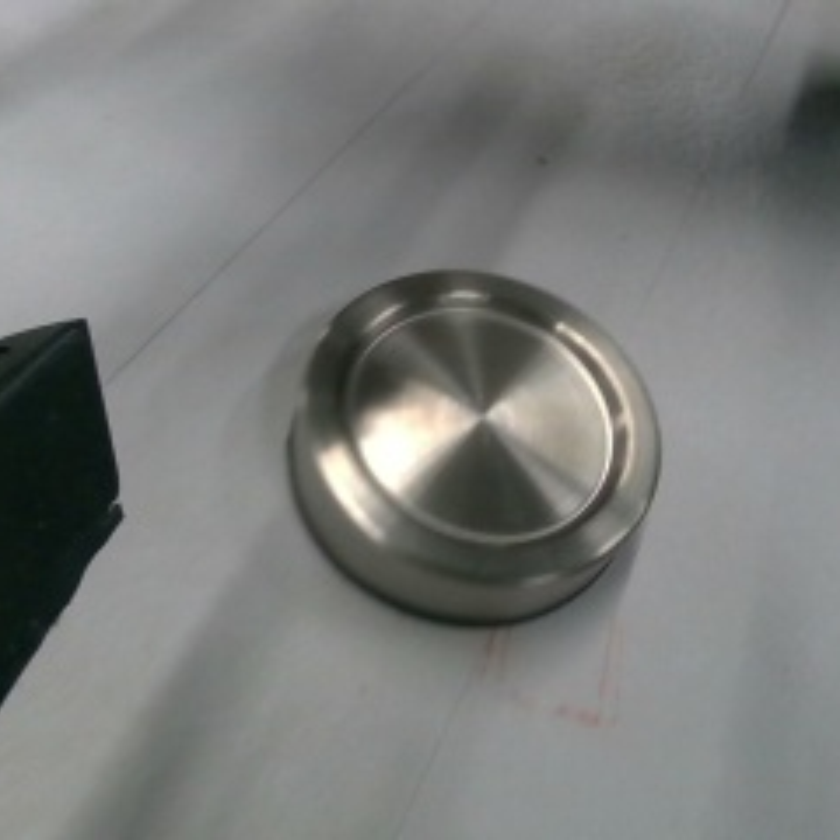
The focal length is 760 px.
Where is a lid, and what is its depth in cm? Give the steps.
Location: (477, 442)
Edge pixels: (305, 393), (647, 507)
Size in pixels = √((647 − 305)² + (507 − 393)²) = 360 px
Physical size ≈ 6.9 cm
Distance = focal length × physical size / size in pixels = 760 × 6.9 / 360 = 14.6 cm
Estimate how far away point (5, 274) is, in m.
0.17
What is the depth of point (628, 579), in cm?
15.6
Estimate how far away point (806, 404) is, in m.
0.19
